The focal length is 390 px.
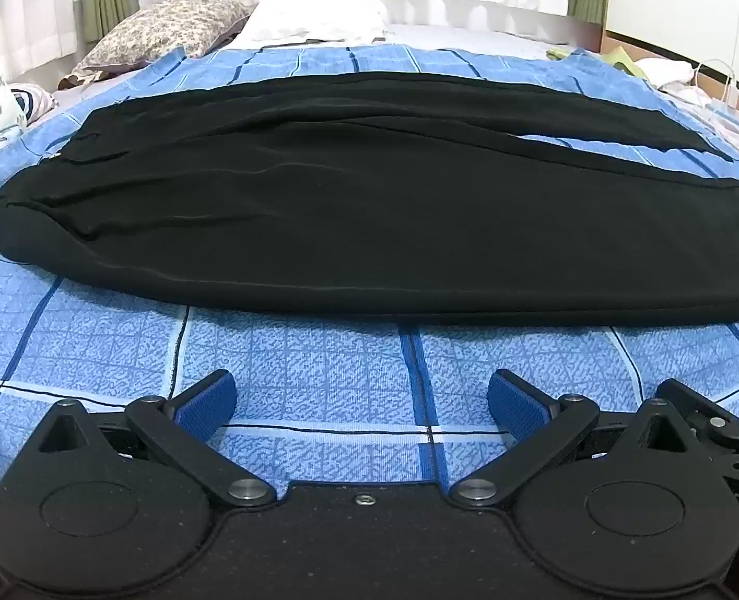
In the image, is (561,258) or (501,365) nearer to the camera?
(501,365)

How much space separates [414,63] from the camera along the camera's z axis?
573mm

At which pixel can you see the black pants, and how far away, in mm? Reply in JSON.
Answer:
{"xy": [346, 214], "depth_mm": 234}

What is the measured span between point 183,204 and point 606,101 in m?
0.675

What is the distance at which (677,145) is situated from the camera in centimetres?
38.4

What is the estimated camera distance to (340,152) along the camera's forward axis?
298mm

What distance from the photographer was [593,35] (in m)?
1.338

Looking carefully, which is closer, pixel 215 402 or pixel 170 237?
pixel 215 402

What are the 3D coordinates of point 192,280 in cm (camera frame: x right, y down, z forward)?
(-8.9, -0.9, 18.2)

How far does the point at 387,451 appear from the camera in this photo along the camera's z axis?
0.134 meters

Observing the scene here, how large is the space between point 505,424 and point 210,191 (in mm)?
234

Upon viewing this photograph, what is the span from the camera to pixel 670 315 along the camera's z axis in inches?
6.65

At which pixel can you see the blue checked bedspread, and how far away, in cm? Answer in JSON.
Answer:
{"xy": [315, 371], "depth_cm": 15.8}

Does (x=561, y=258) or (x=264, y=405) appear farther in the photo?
(x=561, y=258)

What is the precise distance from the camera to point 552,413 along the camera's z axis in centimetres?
9.4

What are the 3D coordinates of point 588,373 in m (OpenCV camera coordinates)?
(0.097, 0.034, 0.153)

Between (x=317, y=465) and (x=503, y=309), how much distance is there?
0.105 m

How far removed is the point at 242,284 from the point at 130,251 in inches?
3.67

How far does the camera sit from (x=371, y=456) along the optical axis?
0.437 feet
